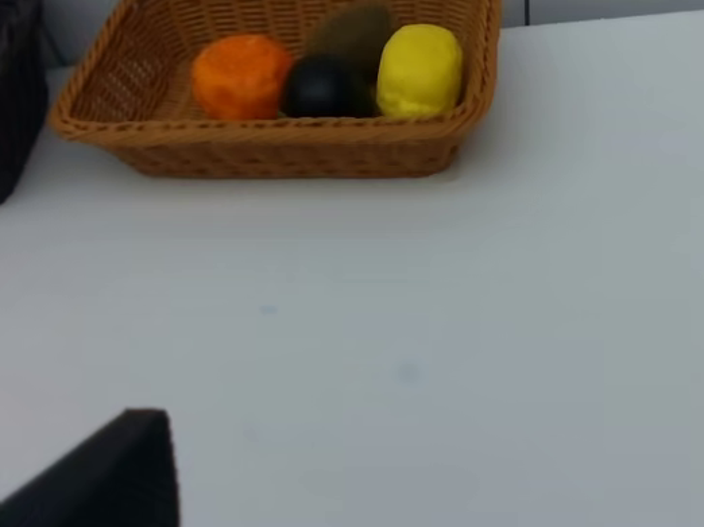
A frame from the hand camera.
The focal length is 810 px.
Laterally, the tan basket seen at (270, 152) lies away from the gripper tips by 11 cm to the left.
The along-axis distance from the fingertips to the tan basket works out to 42 cm.
